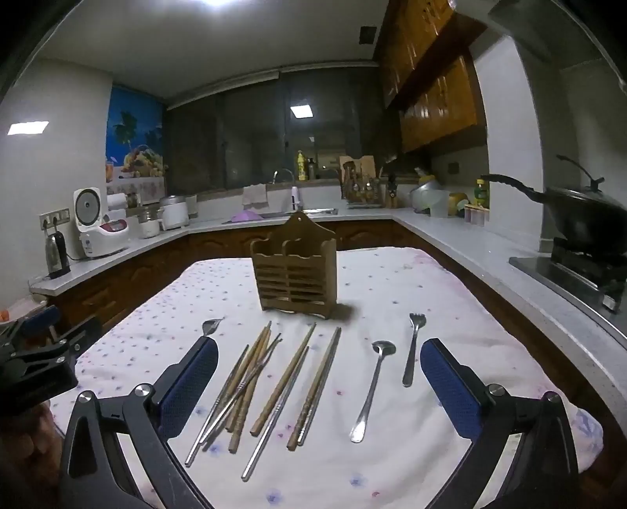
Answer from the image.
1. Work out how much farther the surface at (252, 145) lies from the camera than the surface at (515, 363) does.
~5.8 feet
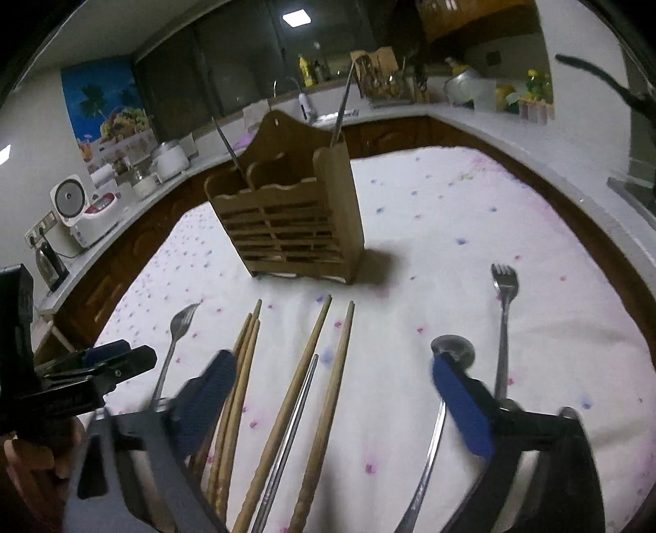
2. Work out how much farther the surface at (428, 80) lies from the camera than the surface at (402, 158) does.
~2.3 feet
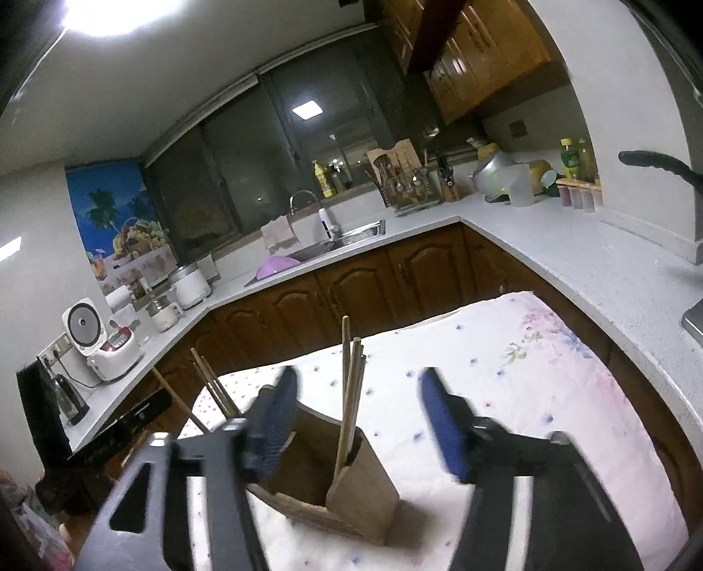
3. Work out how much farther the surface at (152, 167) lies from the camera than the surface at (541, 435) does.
~4.9 feet
